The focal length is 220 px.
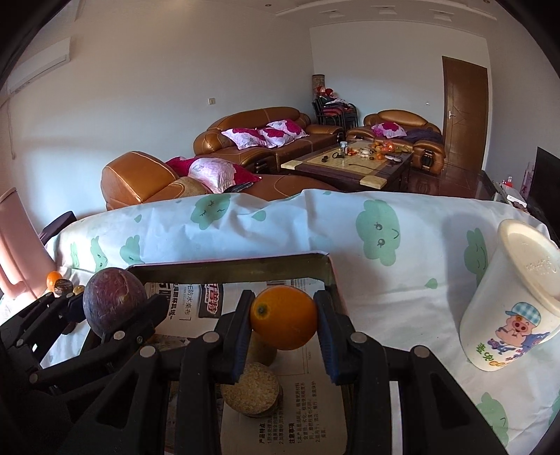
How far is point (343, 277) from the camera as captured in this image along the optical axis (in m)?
0.185

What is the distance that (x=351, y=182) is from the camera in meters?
1.279

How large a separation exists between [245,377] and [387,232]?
0.551 feet

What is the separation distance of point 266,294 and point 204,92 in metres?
2.953

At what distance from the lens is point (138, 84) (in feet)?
4.747

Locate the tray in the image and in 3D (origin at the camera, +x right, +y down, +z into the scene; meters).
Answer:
(231, 268), at (-0.044, 0.023, 0.181)

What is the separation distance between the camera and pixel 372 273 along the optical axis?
18.2 centimetres

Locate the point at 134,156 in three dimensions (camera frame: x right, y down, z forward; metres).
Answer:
(-0.920, -0.529, 1.035)

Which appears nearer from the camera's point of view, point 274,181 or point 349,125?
point 274,181

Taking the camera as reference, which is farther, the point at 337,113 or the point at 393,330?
the point at 337,113

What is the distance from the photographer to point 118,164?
980 millimetres

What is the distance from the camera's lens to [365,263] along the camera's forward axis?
184 mm

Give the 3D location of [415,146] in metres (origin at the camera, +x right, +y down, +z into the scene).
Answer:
(1.865, -1.317, 2.363)

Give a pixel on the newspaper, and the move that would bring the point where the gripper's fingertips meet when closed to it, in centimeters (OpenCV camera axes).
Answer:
(186, 308), offset (-9.4, 2.8, 5.6)

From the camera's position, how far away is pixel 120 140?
1592 mm

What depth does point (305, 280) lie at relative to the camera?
0.632ft

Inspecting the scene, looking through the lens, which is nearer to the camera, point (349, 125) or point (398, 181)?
point (398, 181)

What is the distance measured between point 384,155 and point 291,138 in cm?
136.3

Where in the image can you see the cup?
(504, 319)

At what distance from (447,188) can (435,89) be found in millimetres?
1998
